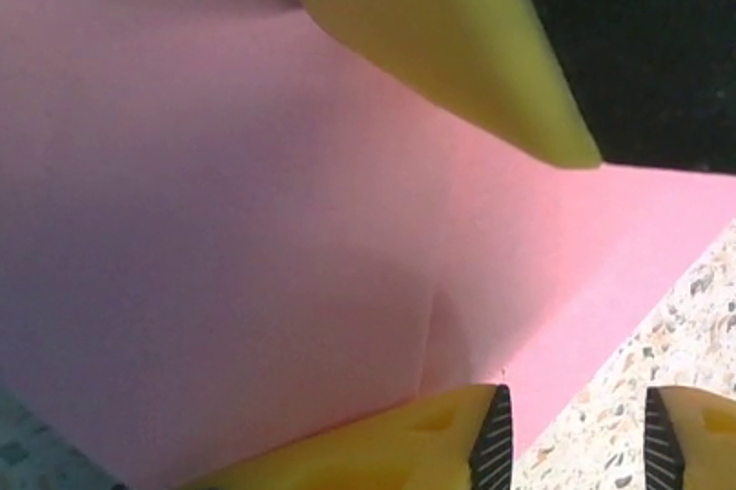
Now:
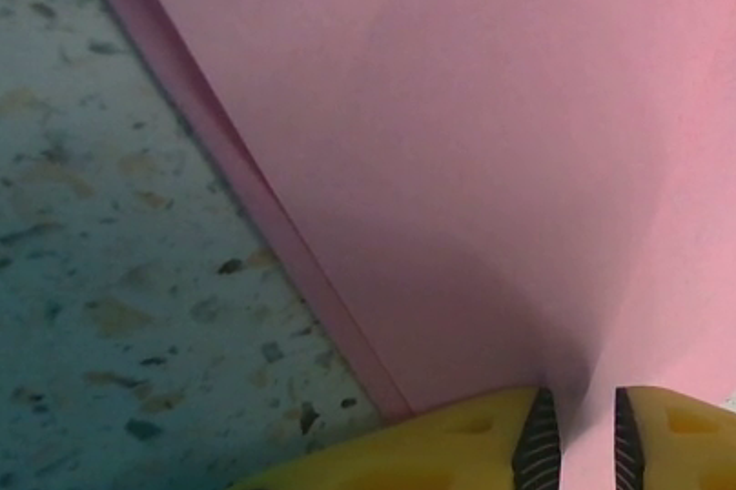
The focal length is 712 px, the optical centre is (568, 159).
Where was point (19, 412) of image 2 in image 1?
out of view
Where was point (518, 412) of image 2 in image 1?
on the gripper
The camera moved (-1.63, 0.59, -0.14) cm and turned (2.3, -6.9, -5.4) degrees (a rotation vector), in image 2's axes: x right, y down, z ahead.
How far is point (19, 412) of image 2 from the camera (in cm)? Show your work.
In image 1: out of view, so can't triangulate
Estimated depth ≈ 6.2 cm
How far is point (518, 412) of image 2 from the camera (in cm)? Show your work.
In image 1: it moves with the camera, so can't triangulate
Estimated depth ≈ 7.9 cm
